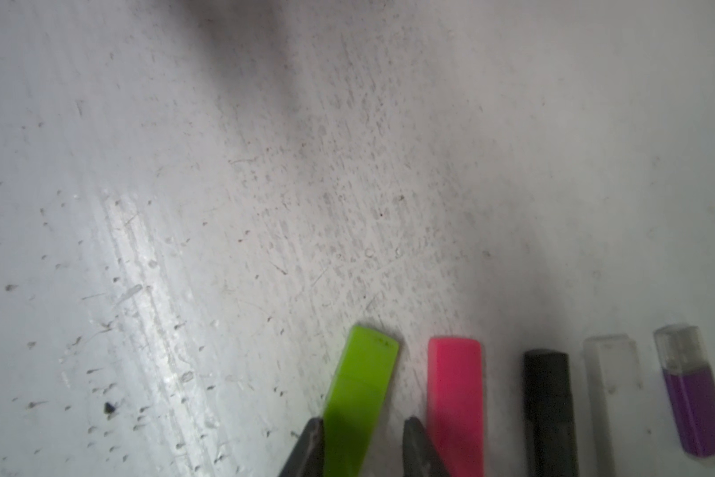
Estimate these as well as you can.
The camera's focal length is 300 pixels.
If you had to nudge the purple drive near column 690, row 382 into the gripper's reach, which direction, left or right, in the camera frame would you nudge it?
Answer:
Left
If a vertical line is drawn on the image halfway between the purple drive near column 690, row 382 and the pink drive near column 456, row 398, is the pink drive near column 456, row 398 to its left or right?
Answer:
Left
